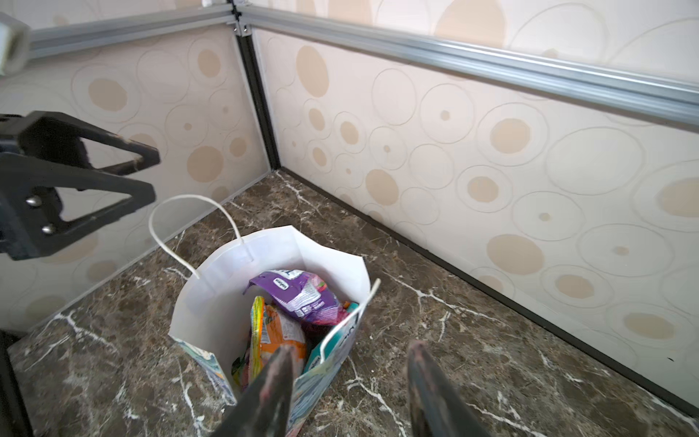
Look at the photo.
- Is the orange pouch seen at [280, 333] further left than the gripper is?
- Yes
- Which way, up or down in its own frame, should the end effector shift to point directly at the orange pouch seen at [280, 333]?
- Down
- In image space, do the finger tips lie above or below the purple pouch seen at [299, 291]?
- Below
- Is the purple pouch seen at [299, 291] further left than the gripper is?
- Yes
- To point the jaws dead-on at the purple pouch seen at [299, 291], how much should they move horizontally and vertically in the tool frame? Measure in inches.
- 2.6 in left; 5.3 in down
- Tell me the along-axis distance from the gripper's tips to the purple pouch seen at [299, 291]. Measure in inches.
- About 7.1 in
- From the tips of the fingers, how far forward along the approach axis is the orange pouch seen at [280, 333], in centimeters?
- About 16.8 cm
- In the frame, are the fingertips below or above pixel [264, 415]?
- Above
